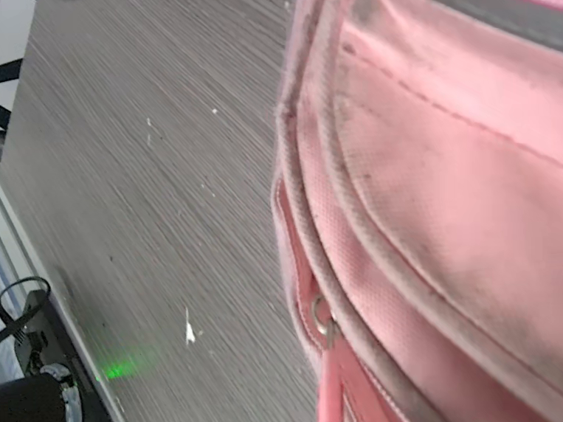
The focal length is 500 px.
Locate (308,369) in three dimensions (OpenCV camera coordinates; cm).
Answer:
(1.5, 7.3, 24.7)

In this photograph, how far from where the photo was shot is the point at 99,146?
1.271ft

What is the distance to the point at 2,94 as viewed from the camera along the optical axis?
1.868 feet

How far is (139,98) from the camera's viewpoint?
349 mm

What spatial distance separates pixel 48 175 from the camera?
454mm

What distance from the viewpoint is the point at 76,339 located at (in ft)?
1.372

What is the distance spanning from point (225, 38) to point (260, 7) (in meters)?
0.030

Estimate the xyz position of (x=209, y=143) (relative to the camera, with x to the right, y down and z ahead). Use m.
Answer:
(-0.041, -0.037, 0.298)

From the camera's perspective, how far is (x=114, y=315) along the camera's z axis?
379mm

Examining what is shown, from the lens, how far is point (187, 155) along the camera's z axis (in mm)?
312

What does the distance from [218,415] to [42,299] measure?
214mm

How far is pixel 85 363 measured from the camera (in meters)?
0.409

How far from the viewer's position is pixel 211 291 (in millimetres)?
299

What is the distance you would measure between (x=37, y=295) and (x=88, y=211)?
0.093m

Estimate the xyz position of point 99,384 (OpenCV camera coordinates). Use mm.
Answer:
(-133, 121, 393)
